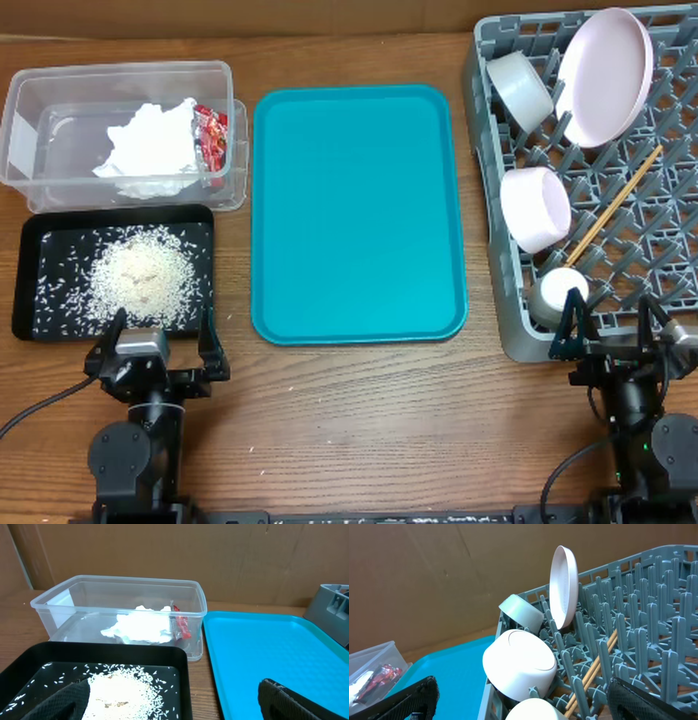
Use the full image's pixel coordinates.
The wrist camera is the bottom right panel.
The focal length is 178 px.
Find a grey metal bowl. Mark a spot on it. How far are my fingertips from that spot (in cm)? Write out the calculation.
Where the fingertips would meet: at (521, 686), depth: about 9.5 cm
Grey metal bowl: at (520, 612), depth: about 39.3 cm
Ahead = object depth - fingertip depth = 39.3 - 9.5 = 29.8 cm
Right of the fingertips: about -0.2 cm
Down from the fingertips: about -5.3 cm
Distance = sqrt(ahead^2 + right^2 + down^2) = sqrt(29.8^2 + (-0.2)^2 + (-5.3)^2) = 30.3 cm
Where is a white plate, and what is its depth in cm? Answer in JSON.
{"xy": [563, 586], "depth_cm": 43.9}
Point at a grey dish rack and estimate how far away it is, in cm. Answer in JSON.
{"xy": [654, 610], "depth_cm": 28.9}
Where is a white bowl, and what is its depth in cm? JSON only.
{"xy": [519, 666], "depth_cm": 23.2}
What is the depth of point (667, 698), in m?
0.218
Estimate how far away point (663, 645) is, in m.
0.300
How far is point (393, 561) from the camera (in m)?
0.566
